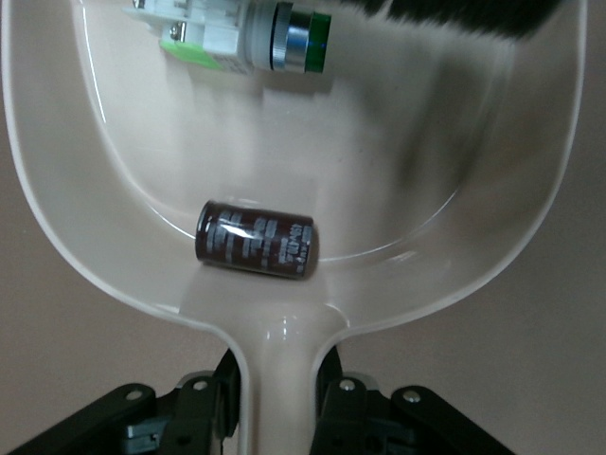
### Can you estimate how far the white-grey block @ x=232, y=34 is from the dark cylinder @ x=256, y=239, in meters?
0.090 meters.

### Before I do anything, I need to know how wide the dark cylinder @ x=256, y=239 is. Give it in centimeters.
3.0 centimeters.

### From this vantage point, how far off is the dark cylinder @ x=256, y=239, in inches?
6.9 inches.

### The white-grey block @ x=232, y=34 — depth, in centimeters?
15.6 centimeters.

